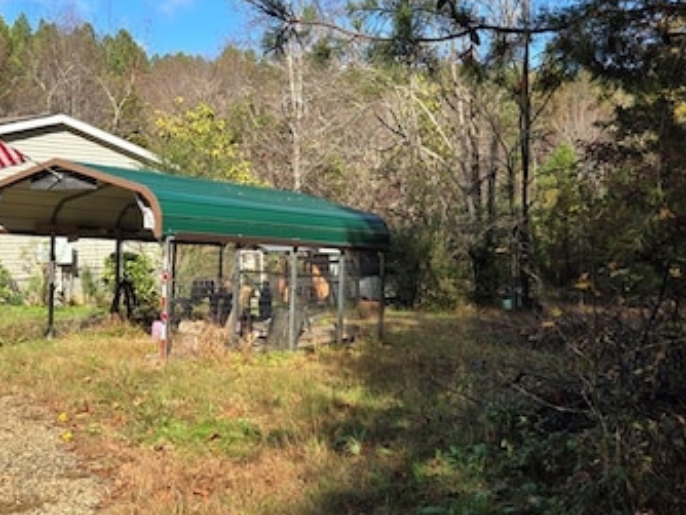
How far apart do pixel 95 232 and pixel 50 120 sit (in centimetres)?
493

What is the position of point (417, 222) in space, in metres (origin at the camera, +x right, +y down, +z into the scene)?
(1.63, -0.79, 18.41)

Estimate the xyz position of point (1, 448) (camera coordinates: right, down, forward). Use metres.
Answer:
(-2.80, 1.58, 6.19)

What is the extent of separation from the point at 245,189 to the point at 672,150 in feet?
25.5

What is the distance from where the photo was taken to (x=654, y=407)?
500cm

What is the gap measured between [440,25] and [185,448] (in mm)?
3755

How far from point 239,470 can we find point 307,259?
6.09 m

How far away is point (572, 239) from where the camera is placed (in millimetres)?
17141

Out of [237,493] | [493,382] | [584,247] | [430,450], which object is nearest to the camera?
[237,493]

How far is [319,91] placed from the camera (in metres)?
23.8

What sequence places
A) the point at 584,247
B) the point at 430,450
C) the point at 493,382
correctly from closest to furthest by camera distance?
the point at 430,450 → the point at 493,382 → the point at 584,247

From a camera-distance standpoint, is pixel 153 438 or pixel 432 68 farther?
pixel 153 438

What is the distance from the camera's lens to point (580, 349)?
6.12m

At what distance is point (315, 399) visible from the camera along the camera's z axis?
305 inches

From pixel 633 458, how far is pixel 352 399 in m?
3.64

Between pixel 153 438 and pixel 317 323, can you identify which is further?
pixel 317 323

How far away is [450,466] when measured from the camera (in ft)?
18.4

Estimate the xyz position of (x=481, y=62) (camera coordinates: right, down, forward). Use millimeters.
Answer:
(805, -1163, 4920)

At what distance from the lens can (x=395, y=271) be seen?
17.8m

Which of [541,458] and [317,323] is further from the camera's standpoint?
[317,323]

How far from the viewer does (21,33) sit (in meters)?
46.8

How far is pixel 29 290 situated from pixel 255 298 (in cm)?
726

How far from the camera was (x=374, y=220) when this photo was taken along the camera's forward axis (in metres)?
13.0
